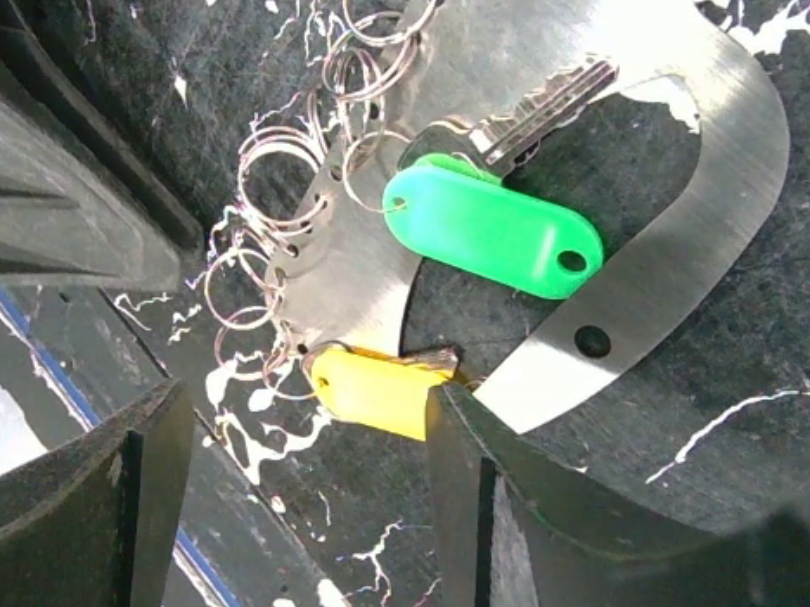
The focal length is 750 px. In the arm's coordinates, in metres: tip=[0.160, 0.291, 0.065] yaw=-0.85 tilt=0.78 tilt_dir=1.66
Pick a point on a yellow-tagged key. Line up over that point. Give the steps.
Yellow-tagged key: at (371, 386)
Where the gripper would land: (439, 308)
Gap right in the picture: about -0.017 m
Gap up in the picture: about -0.025 m
Picture right, in the arm's axes = (cos(yaw), sin(yaw)) = (cos(-0.85), sin(-0.85)) = (0.660, -0.751)
Picture up, in the arm's axes = (-sin(yaw), cos(yaw)) = (0.751, 0.660)
Move = gap right * picture right + gap up * picture up = -0.017 * (0.660, -0.751) + (-0.025) * (0.751, 0.660) = (-0.030, -0.004) m
Goal = tip + move = (0.160, 0.291) + (-0.030, -0.004) = (0.130, 0.287) m
Distance to move = sqrt((-0.030)^2 + (-0.004)^2) = 0.030 m
Lined up before moving (within 0.02 m)? 0.030 >= 0.02, so no
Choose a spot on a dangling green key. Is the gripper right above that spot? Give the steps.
Dangling green key: at (468, 222)
Where the gripper would land: (439, 308)
Gap right in the picture: about 0.010 m
Gap up in the picture: about 0.027 m
Picture right, in the arm's axes = (cos(yaw), sin(yaw)) = (cos(-0.85), sin(-0.85)) = (0.660, -0.751)
Picture up, in the arm's axes = (-sin(yaw), cos(yaw)) = (0.751, 0.660)
Move = gap right * picture right + gap up * picture up = 0.010 * (0.660, -0.751) + 0.027 * (0.751, 0.660) = (0.027, 0.010) m
Goal = tip + move = (0.160, 0.291) + (0.027, 0.010) = (0.187, 0.301) m
Distance to move = sqrt(0.027^2 + 0.010^2) = 0.029 m
Lined up (within 0.02 m)? 0.029 >= 0.02, so no
